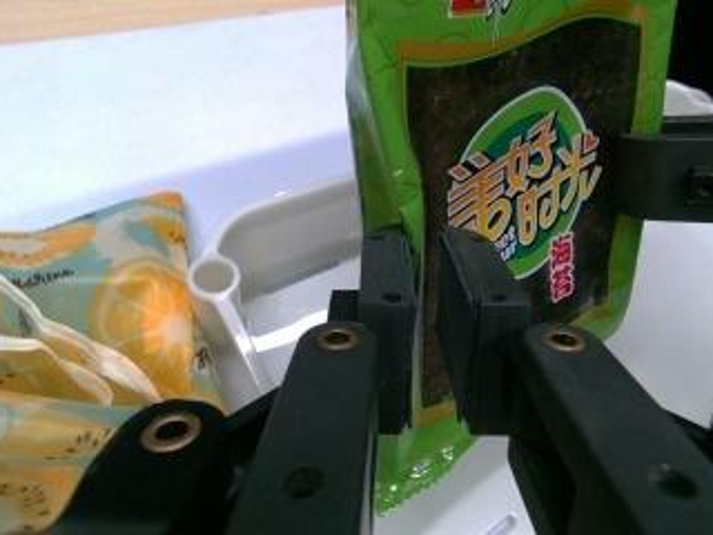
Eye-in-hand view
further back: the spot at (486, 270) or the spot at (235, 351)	The spot at (235, 351).
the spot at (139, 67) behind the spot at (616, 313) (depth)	10.4 centimetres.
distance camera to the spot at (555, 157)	11.7 centimetres.
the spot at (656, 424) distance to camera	5.3 centimetres.
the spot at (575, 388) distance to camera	6.0 centimetres.
